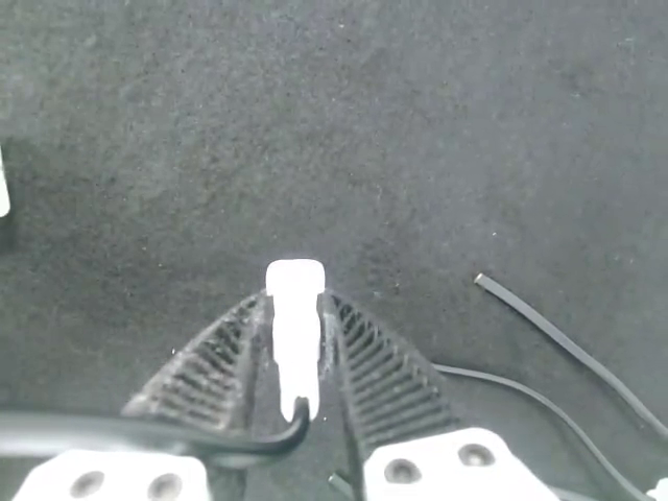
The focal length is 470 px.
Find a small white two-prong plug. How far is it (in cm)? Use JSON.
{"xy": [295, 333], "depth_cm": 12.7}
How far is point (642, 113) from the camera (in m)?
0.200
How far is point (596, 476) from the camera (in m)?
0.203
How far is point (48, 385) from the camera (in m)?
0.173
